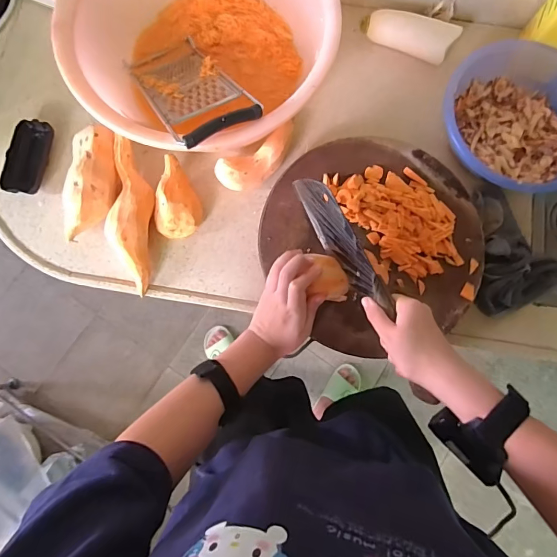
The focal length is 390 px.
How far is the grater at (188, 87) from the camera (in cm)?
53.6
